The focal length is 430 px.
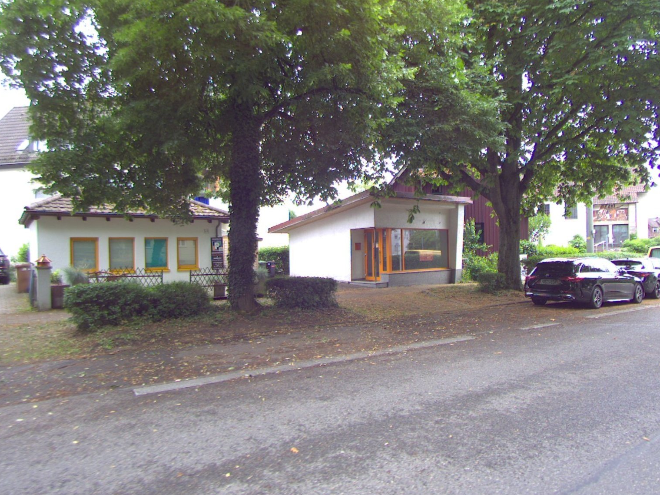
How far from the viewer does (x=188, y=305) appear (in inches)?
337

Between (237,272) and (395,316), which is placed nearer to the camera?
(237,272)

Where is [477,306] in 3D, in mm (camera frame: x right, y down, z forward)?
(4057, 1568, 11892)

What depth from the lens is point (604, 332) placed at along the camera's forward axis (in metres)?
8.01

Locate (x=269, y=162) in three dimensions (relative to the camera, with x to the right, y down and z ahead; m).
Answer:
(-1.80, -2.40, 12.64)

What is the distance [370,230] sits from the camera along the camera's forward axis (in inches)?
782

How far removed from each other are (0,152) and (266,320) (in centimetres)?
2557

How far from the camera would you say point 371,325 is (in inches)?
347

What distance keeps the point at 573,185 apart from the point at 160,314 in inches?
634

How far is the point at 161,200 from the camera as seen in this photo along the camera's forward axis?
8745mm

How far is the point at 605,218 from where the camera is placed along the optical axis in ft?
184

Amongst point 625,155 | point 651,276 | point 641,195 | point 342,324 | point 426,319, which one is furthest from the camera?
point 641,195

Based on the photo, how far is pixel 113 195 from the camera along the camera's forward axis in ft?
30.5

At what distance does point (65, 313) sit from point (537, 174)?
14.8 m

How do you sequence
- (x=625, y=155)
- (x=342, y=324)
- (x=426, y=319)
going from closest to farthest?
(x=342, y=324) < (x=426, y=319) < (x=625, y=155)

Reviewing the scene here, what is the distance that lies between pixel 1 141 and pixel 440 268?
27.5 meters

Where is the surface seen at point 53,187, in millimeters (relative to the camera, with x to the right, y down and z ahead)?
(-5166, -1075, 7849)

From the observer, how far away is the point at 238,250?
906cm

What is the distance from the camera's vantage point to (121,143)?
31.5 feet

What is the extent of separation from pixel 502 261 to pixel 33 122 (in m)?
14.3

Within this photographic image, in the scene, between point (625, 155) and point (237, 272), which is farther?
point (625, 155)

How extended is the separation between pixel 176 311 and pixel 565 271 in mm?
10535

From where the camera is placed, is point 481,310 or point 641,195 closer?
point 481,310
